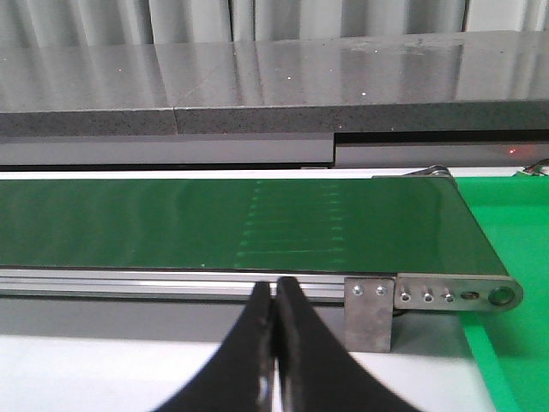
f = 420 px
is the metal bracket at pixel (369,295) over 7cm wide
No.
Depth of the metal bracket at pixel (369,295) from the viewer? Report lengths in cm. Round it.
Approximately 29cm.
